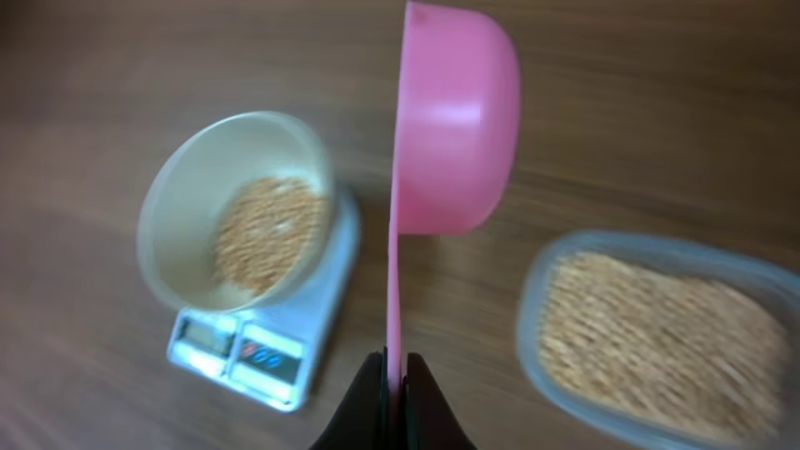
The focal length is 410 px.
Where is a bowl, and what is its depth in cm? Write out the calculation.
Pixel: (256, 145)
Opposite edges: (235, 116), (235, 309)
Span in the image = 309 - 116 = 193 px
True span ≈ 16.3 cm
Depth = focal length × true span / span in the image = 410 × 16.3 / 193 = 34.6 cm
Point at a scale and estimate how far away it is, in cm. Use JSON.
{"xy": [254, 349], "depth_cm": 36.5}
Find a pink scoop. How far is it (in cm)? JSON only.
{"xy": [456, 129], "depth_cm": 9.6}
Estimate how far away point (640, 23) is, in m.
0.38
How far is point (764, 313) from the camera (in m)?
0.25
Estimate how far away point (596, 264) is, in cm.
26.5
